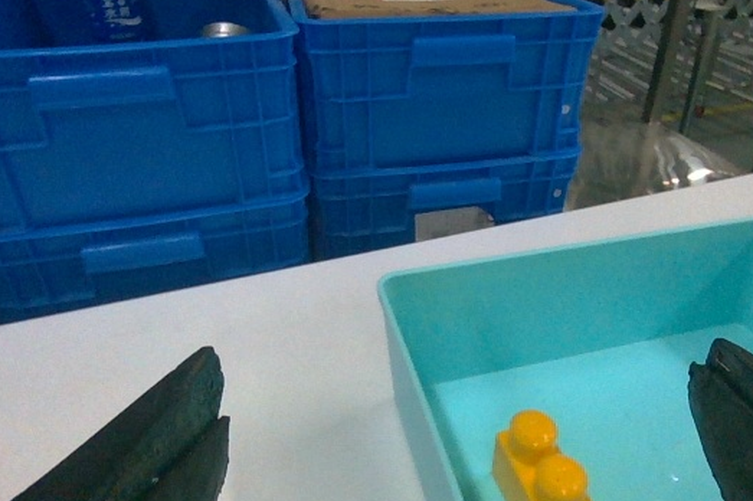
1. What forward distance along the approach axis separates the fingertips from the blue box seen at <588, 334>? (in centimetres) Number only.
25.7
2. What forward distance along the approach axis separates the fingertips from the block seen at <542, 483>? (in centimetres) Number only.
10.6
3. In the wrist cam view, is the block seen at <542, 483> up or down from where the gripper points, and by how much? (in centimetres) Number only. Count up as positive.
-18.5
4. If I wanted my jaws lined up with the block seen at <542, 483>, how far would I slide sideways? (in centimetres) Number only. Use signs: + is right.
5.5
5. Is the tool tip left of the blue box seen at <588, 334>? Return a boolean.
true
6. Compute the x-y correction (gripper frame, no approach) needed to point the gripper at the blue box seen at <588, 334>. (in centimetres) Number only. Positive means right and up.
(12.4, -22.4)
